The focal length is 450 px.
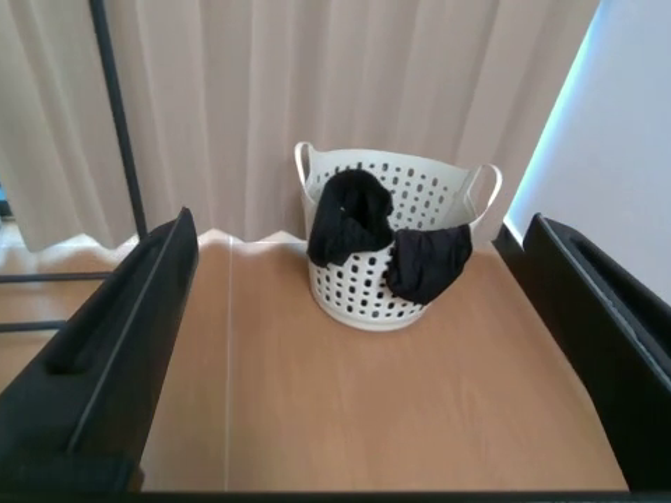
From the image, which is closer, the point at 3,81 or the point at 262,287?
the point at 3,81

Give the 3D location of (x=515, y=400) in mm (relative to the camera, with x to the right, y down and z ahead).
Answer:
(401, 333, 1022)

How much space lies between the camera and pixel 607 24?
3.307 feet

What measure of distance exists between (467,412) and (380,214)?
1.560 feet

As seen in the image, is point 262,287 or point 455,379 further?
point 262,287

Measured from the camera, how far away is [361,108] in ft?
3.62

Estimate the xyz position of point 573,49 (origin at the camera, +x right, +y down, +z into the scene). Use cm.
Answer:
(55.2, -46.8, 105.7)

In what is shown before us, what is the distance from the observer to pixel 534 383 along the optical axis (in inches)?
42.01

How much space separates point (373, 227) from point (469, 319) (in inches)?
18.90

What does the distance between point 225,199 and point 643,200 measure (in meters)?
0.97

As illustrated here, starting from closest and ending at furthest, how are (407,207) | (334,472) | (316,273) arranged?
(334,472) → (316,273) → (407,207)

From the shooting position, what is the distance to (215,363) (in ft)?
3.31

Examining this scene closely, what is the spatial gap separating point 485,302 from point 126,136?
97.2 cm

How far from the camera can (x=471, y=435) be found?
945 mm

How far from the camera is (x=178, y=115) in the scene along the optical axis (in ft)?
3.43

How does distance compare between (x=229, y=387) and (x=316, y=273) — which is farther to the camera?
(x=316, y=273)

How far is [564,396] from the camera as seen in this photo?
104.8cm

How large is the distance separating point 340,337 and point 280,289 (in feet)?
0.71

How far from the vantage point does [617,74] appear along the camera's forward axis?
986 mm

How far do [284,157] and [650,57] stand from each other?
2.683 feet

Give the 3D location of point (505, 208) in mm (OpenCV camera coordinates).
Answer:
(503, -127, 1358)

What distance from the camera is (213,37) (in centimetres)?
96.8

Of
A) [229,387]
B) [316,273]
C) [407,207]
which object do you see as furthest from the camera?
[407,207]
